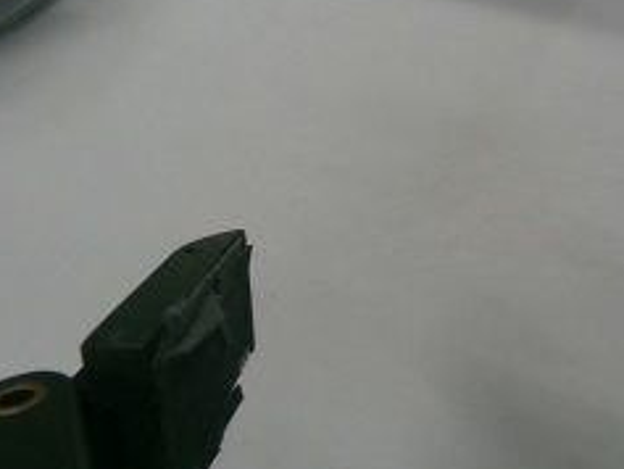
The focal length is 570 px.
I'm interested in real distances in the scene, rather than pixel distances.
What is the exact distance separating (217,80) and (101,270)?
8.0 centimetres

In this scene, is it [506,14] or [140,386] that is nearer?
[140,386]

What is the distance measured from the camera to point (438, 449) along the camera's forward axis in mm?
136

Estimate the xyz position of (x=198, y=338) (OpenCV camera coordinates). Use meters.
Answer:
(-0.014, 0.014, 0.078)

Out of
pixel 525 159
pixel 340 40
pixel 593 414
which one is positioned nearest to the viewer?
pixel 593 414

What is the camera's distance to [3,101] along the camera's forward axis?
237 millimetres

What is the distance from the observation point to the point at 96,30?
0.818 ft

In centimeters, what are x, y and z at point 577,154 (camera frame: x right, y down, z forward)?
(8.2, -2.5, 16.7)

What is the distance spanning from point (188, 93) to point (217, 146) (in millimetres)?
30

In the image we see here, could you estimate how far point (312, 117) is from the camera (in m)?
0.199

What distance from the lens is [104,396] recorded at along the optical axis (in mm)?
69

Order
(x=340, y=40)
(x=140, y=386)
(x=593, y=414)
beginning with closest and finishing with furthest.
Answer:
(x=140, y=386), (x=593, y=414), (x=340, y=40)

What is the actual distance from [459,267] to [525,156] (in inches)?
1.72

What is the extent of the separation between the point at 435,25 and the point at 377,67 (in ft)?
0.095

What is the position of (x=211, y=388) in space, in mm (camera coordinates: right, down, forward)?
(-13, 21, 82)

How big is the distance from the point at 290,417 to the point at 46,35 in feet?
0.640

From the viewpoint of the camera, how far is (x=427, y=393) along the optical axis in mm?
143

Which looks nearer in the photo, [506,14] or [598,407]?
[598,407]

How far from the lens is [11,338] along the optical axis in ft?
0.595

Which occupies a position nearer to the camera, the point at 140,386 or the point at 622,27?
the point at 140,386

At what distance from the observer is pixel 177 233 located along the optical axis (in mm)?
187

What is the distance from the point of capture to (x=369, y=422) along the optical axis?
0.143 m
